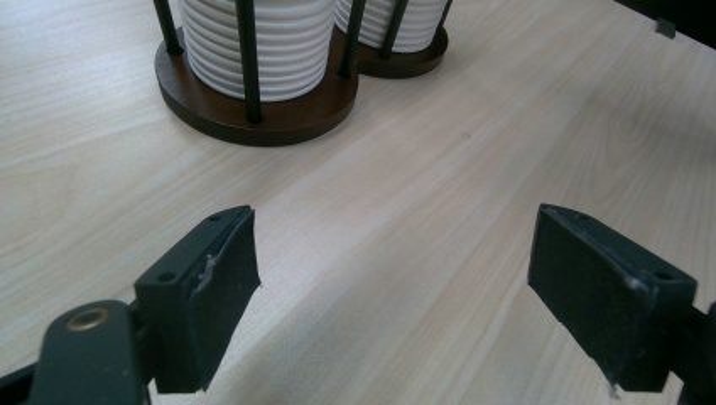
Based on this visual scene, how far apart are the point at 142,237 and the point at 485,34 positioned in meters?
0.30

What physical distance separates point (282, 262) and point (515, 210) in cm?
12.3

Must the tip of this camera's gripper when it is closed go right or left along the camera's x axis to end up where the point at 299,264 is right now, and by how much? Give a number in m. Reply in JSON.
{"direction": "left", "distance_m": 0.033}

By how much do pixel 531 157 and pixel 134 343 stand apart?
222 mm

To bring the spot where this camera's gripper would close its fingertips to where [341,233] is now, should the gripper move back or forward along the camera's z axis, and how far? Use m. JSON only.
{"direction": "forward", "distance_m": 0.046}

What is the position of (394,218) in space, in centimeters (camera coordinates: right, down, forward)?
(1.7, 0.8, 16.9)

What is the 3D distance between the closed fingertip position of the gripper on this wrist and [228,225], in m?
0.05

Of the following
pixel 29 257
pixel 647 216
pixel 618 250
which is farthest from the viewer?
pixel 647 216

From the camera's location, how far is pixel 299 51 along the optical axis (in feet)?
0.55

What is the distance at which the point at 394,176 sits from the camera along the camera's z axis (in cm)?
18.5

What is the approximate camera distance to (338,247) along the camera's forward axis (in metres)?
0.15

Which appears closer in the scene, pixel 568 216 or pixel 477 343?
pixel 568 216

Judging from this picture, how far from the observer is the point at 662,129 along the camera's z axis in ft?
0.93

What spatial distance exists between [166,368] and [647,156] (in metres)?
0.31

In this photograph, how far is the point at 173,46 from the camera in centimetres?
18.6

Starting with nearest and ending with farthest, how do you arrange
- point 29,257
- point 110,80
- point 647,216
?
point 29,257
point 110,80
point 647,216

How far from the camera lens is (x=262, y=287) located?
0.447 ft

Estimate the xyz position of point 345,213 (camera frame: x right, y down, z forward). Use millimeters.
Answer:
(-5, 5, 165)

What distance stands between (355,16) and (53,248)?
16.2 cm

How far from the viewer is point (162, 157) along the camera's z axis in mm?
162

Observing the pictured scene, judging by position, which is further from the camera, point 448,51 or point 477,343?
point 448,51

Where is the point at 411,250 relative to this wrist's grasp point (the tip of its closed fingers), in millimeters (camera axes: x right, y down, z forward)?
(13, 15, 48)

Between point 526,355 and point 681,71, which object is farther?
point 681,71

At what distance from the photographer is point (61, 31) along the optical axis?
7.75 inches

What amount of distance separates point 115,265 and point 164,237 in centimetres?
1.9

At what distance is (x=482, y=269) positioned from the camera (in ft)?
0.53

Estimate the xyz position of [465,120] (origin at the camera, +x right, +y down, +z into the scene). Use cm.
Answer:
(6.8, -5.1, 22.8)
